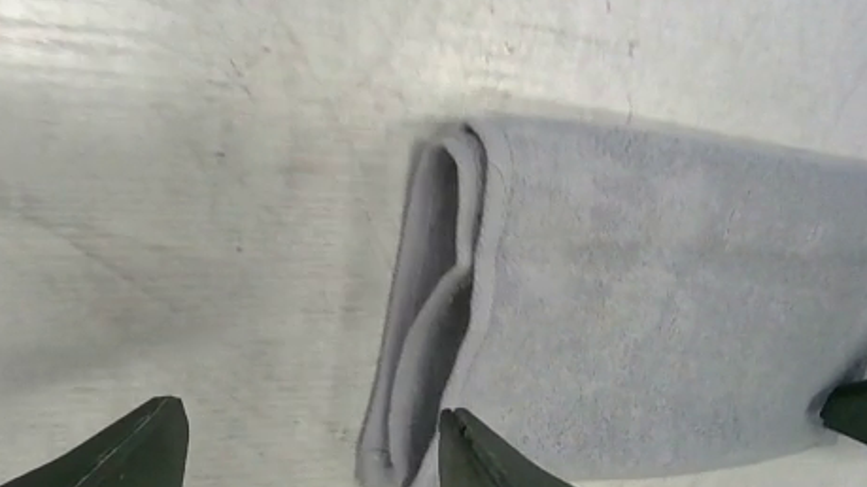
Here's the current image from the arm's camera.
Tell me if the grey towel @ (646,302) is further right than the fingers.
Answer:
Yep.
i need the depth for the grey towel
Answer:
25.5 centimeters.
